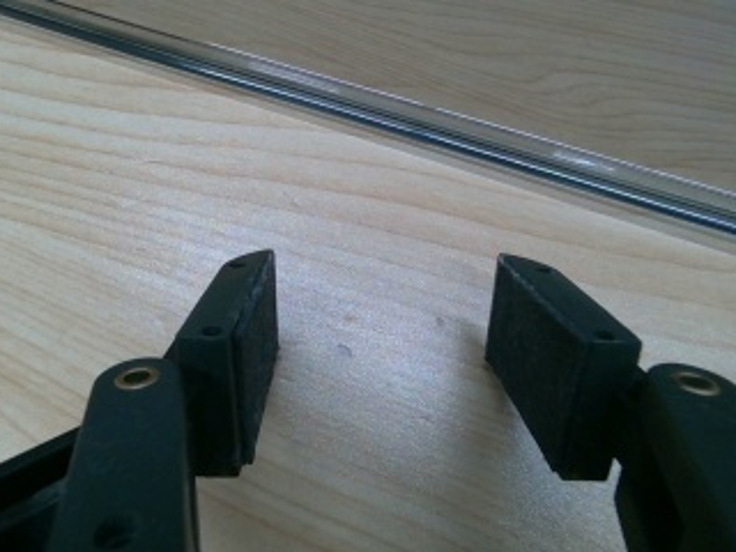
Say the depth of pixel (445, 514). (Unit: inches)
3.7
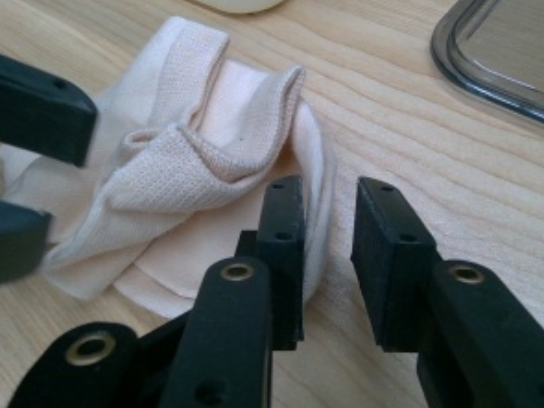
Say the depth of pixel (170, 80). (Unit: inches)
5.2
